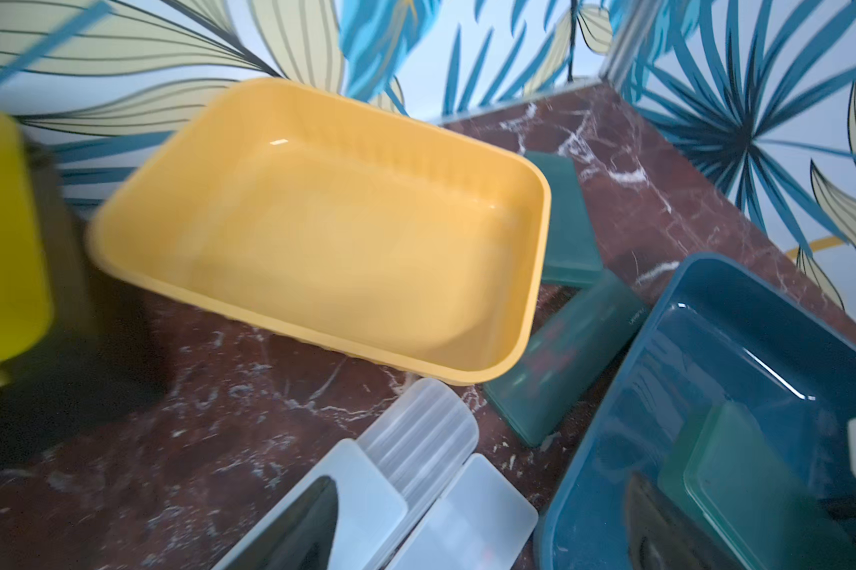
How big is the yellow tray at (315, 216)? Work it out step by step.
Real size: about 35.2 cm
Opposite edges: (147, 163), (537, 287)
Size in pixels = sqrt((537 - 147)^2 + (287 - 163)^2) = 409 px
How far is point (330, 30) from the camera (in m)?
0.363
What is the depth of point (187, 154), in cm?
31.6
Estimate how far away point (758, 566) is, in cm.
16.9
